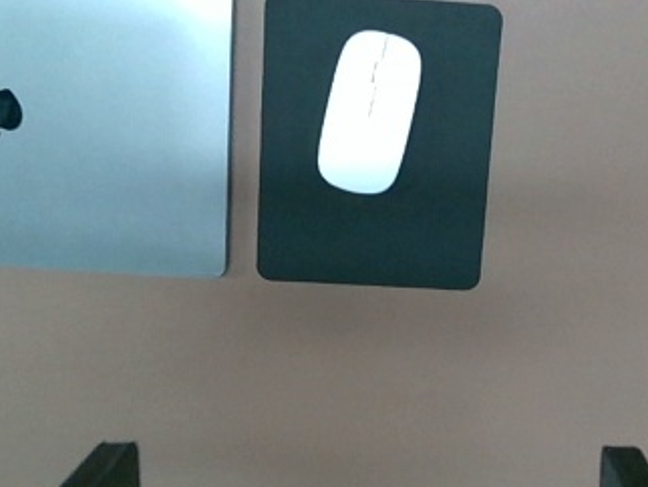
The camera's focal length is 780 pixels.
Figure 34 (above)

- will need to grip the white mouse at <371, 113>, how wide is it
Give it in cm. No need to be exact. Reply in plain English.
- For the white mouse at <371, 113>, the width is 6 cm.
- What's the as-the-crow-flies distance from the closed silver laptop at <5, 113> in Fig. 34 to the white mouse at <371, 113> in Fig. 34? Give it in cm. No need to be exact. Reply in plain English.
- In the real scene, the closed silver laptop at <5, 113> in Fig. 34 and the white mouse at <371, 113> in Fig. 34 are separated by 25 cm, point to point.
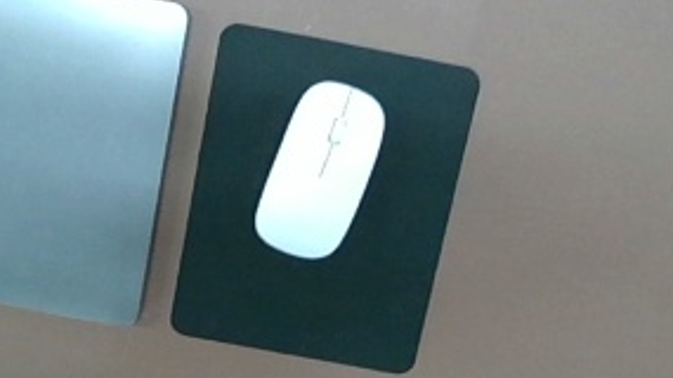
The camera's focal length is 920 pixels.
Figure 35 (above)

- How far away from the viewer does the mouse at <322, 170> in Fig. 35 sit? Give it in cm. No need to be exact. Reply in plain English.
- The camera sees the mouse at <322, 170> in Fig. 35 at a depth of 56 cm.
